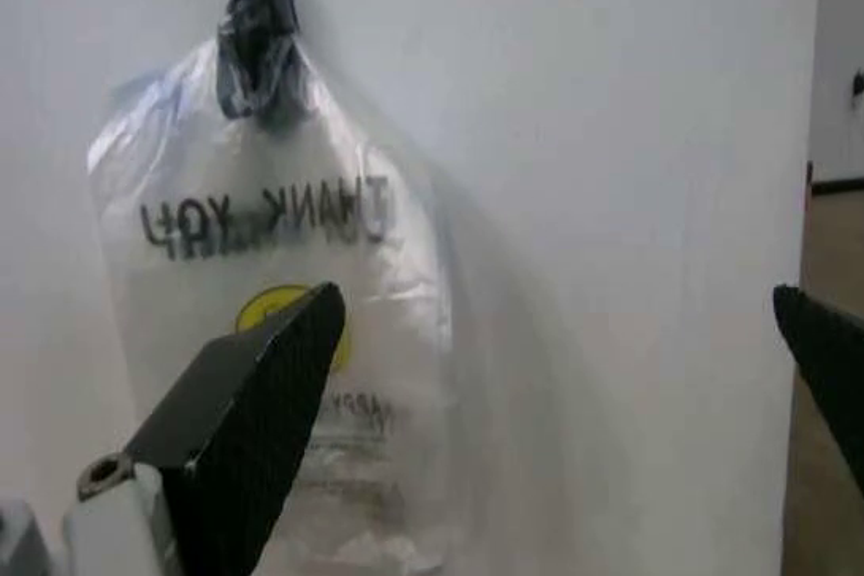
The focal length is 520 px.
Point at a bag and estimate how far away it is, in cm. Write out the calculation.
Location: (241, 191)
Opposite edges: (115, 304), (438, 242)
Size in the image = sqrt((438 - 115)^2 + (304 - 242)^2) = 329 px
True size: about 30.7 cm
Distance = focal length * true size / size in the image = 520 * 30.7 / 329 = 48.5 cm
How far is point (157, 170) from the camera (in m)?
0.457
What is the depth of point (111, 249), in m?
0.462
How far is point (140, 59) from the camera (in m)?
0.473
